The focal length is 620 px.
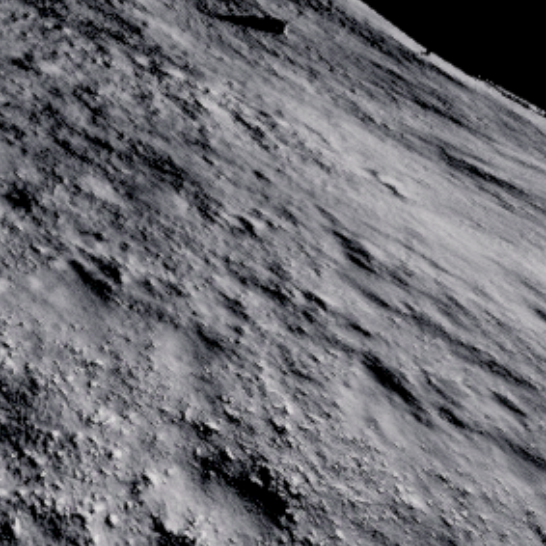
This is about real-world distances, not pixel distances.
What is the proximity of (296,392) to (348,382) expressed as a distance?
92 centimetres

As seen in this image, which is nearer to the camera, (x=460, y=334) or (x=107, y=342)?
(x=107, y=342)

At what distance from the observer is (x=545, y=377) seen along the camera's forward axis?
415 inches

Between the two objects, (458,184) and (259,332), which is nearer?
(259,332)

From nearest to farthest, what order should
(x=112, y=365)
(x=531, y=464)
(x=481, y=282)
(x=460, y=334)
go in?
1. (x=112, y=365)
2. (x=531, y=464)
3. (x=460, y=334)
4. (x=481, y=282)

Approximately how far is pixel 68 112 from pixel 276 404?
9.88 m

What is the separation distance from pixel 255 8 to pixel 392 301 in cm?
4183

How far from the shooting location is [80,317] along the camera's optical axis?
7.20 metres

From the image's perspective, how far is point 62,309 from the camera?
7.21 metres

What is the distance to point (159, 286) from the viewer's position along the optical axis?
27.9 ft

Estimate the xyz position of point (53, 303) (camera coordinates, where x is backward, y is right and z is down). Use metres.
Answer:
(-7.24, -2.47, 0.29)

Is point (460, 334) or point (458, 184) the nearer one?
point (460, 334)

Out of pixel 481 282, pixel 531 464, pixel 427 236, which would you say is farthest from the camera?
pixel 427 236

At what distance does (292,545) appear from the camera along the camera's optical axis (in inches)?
218

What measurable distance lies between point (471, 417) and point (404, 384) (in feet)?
3.10

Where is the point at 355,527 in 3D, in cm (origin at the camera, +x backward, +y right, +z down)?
(-596, 75, 218)

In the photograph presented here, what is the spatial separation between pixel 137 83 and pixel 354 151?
842cm

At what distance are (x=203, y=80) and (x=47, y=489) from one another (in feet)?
67.2

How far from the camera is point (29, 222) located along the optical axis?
28.7 feet

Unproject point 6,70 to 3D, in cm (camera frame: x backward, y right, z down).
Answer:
(-1526, -677, -520)

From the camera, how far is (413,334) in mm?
10144

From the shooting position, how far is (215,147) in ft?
52.3

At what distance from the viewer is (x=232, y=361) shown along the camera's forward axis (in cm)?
755
